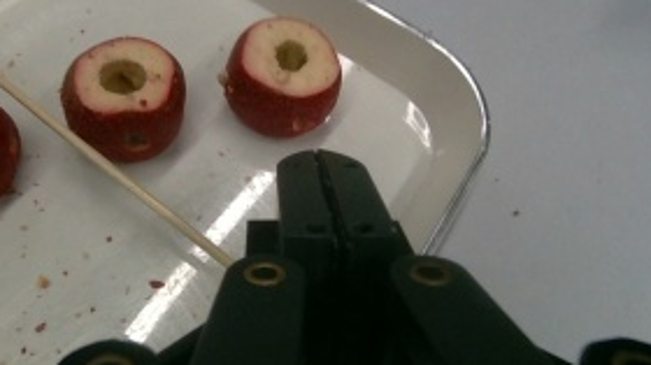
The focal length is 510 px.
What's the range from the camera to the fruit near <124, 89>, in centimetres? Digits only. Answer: 12.6
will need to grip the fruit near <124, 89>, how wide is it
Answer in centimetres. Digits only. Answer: 2.8
